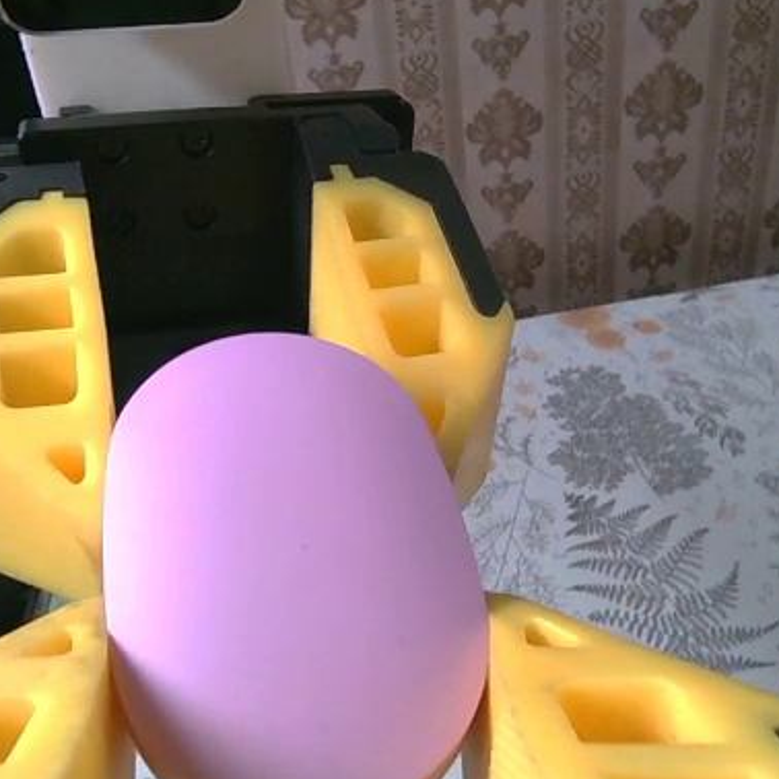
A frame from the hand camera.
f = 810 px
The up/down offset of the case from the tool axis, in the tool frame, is 1.4 centimetres up.
